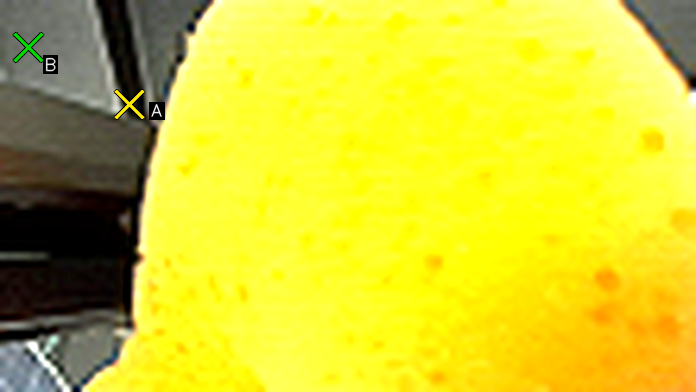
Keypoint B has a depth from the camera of 494 mm.
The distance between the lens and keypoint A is 473 mm.
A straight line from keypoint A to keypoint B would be 121 mm long.
